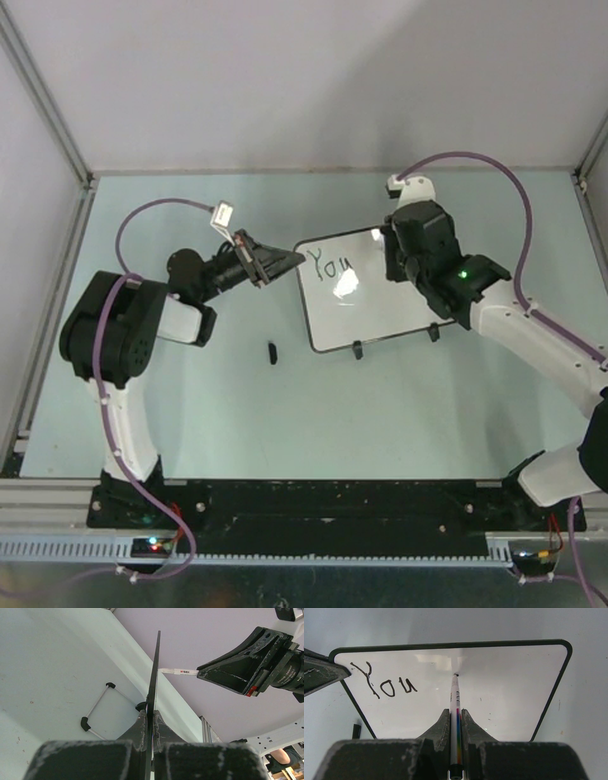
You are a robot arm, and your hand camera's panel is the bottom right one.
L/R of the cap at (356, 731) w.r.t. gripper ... Left
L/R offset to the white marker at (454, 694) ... Left: 0.2 centimeters
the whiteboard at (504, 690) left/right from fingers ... Right: 6.7 centimeters
